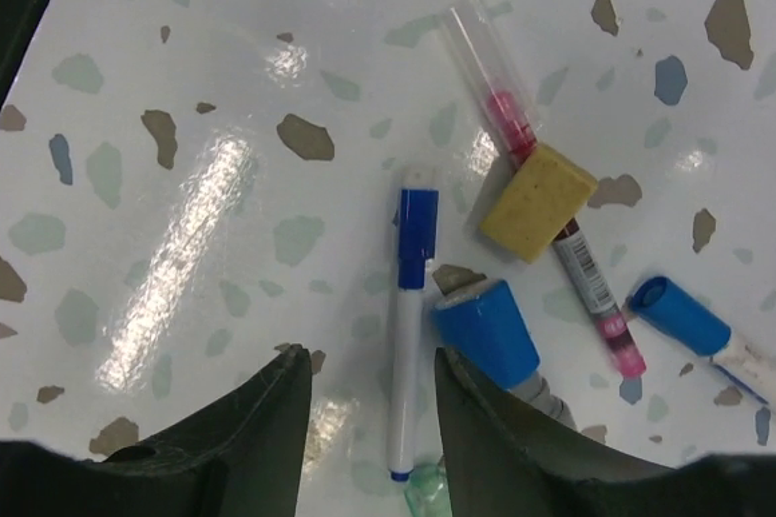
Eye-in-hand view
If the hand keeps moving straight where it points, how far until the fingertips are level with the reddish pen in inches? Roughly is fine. ~3 inches
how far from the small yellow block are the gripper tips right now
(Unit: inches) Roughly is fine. ~3 inches
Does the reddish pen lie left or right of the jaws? right
